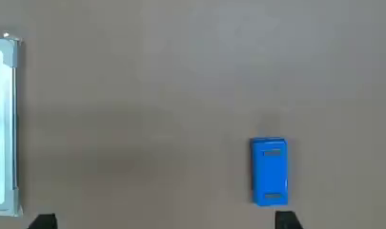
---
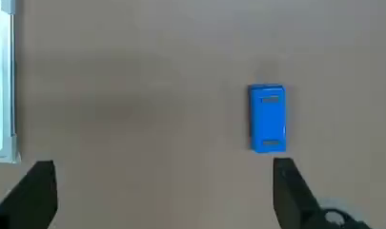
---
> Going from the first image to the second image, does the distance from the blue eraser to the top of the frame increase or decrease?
decrease
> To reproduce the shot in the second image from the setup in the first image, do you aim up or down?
down
